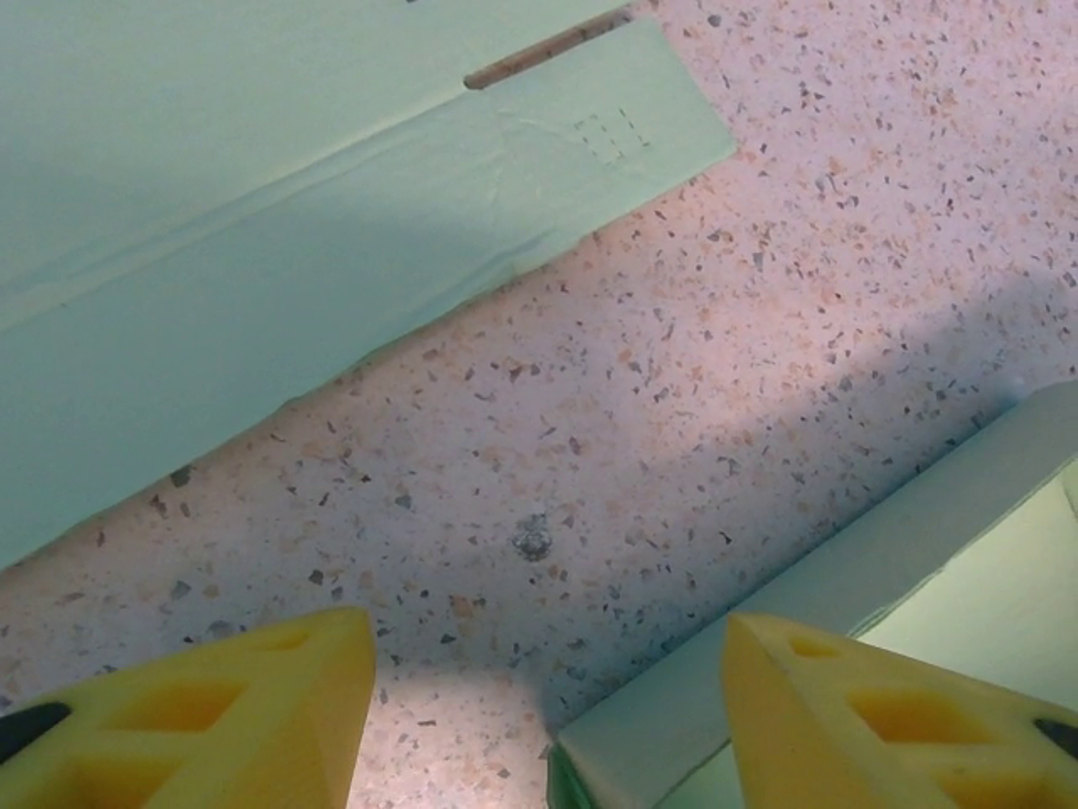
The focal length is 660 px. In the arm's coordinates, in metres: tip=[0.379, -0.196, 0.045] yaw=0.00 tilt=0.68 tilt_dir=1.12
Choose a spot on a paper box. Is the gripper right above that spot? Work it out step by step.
Paper box: pixel (843, 582)
Spot straight below the gripper: (491, 605)
Gap right in the picture ≈ 0.065 m
Gap up in the picture ≈ 0.004 m
Picture right, in the arm's axes = (cos(yaw), sin(yaw)) = (cos(0.00), sin(0.00)) = (1.000, 0.000)
Picture up, in the arm's axes = (-sin(yaw), cos(yaw)) = (0.000, 1.000)
Move = gap right × picture right + gap up × picture up = 0.065 × (1.000, 0.000) + 0.004 × (0.000, 1.000) = (0.065, 0.004) m
Target = tip + move = (0.379, -0.196) + (0.065, 0.004) = (0.444, -0.192) m
Distance to move = √(0.065² + 0.004²) = 0.065 m
Lined up (within 0.02 m)? 0.065 ≥ 0.02, so no
